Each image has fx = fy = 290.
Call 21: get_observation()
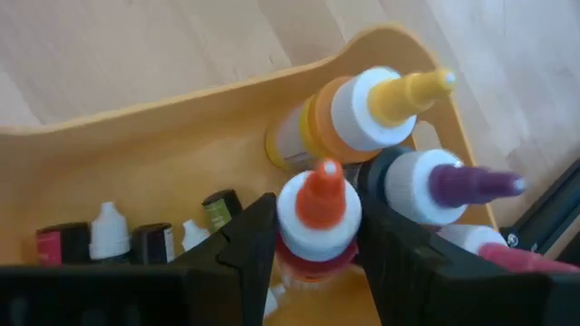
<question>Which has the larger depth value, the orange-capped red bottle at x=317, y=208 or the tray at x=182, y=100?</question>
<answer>tray</answer>
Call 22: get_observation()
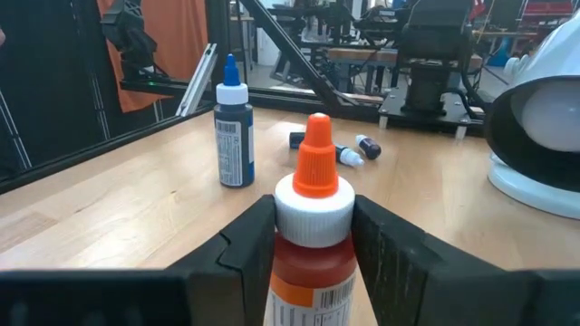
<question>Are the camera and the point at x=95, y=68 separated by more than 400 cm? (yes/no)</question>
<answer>no</answer>
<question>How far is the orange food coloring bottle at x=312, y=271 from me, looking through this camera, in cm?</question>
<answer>9.3</answer>
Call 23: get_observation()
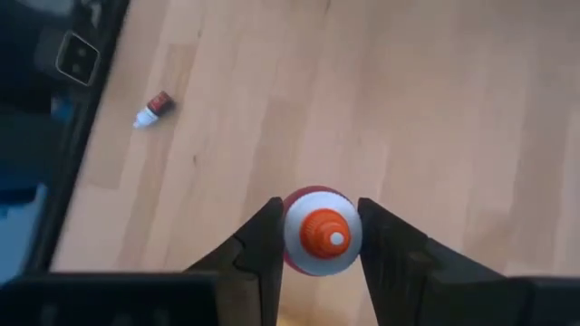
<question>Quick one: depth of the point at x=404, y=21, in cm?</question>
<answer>32.4</answer>
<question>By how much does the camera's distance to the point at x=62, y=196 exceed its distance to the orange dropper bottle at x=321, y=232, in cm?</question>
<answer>21.4</answer>
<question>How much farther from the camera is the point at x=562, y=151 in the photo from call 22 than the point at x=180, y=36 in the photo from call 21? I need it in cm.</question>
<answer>7.1</answer>
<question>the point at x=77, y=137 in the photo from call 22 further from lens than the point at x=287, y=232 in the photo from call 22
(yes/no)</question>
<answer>yes</answer>
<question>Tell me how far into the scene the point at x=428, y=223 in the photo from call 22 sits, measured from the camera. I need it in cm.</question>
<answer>24.0</answer>
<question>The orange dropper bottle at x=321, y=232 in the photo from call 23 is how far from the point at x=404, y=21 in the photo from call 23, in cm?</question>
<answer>32.2</answer>
